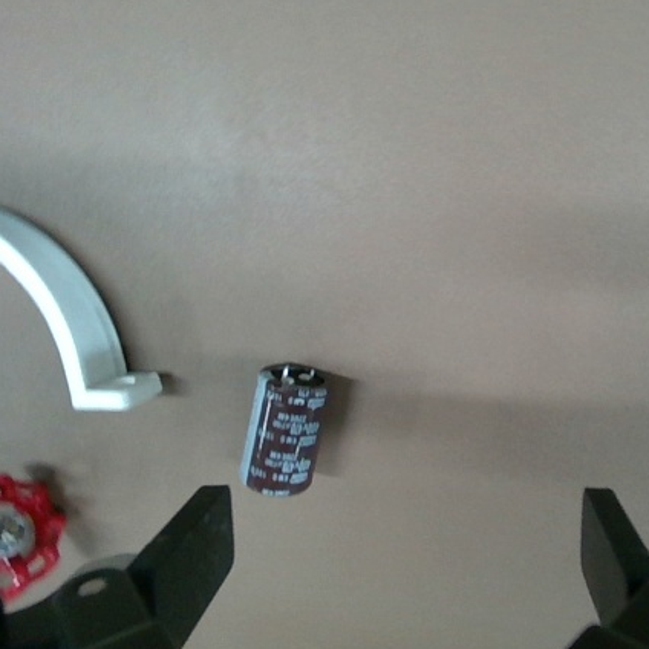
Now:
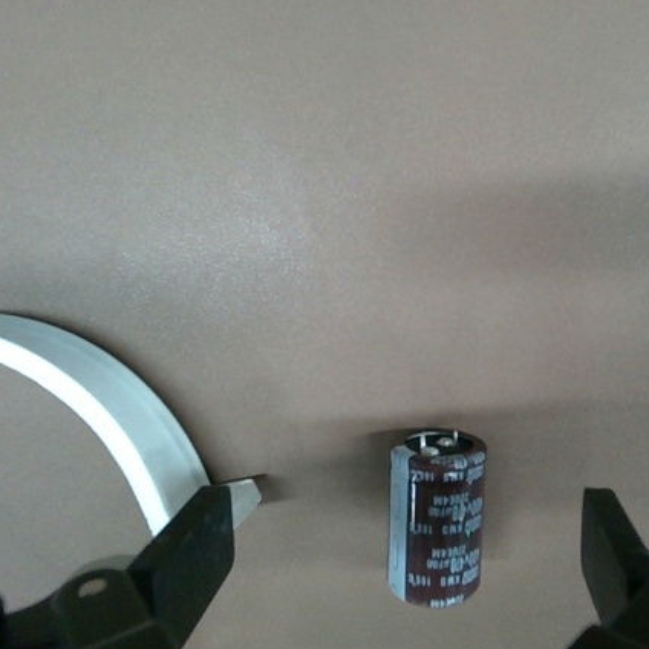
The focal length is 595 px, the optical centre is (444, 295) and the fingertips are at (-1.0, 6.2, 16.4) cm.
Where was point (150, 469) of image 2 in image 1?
[79, 350]
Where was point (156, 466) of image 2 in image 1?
[85, 348]
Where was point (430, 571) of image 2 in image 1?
[266, 467]
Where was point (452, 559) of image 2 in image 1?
[284, 462]
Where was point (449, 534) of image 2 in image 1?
[285, 443]
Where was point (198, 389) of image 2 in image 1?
[130, 295]
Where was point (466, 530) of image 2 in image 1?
[299, 443]
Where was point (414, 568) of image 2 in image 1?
[255, 462]
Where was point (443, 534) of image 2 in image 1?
[280, 442]
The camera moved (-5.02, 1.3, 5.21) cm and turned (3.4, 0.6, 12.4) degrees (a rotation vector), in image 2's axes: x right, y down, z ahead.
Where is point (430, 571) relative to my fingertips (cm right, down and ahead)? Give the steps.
Match in image 1: (266, 467)
Lens distortion: small
Corrected for the turn = (266, 467) rotated by (-3.4, -0.6, -12.4) degrees = (301, 542)
Parallax in x = 301 - 430 = -129 px
Pixels from centre = 301 - 444 = -143 px
Depth = (focal length * move right - pixels from centre * move ahead) / parallax = (595 * (-5.02) - (-143) * 5.21) / (-129) = (-2986.9 - (-745.03)) / (-129) = -2241.87 / (-129) = 17.4 cm
Right of the camera = (x - centre x) * depth / focal length = (430 - 444) * 17.4 / 595 = -0.4 cm
Down from the camera = (y - centre y) * depth / focal length = (571 - 295) * 17.4 / 595 = 8.1 cm
From the fingertips = (right, down, depth) - fingertips = (-0.4, 8.1, 17.4) - (-1.0, 6.2, 16.4) = (0.6, 1.9, 1.0) cm
Would closing now pinch that exact spot? no
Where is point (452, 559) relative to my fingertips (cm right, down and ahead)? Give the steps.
Match in image 1: (284, 462)
Lens distortion: small
Corrected for the turn = (284, 462) rotated by (-3.4, -0.6, -12.4) degrees = (318, 533)
Parallax in x = 318 - 452 = -134 px
Pixels from centre = 318 - 444 = -126 px
Depth = (focal length * move right - pixels from centre * move ahead) / parallax = (595 * (-5.02) - (-126) * 5.21) / (-134) = (-2986.9 - (-656.46)) / (-134) = -2330.44 / (-134) = 17.4 cm
Right of the camera = (x - centre x) * depth / focal length = (452 - 444) * 17.4 / 595 = 0.2 cm
Down from the camera = (y - centre y) * depth / focal length = (559 - 295) * 17.4 / 595 = 7.7 cm
From the fingertips = (right, down, depth) - fingertips = (0.2, 7.7, 17.4) - (-1.0, 6.2, 16.4) = (1.2, 1.5, 1.0) cm
Would closing now pinch that exact spot? maybe
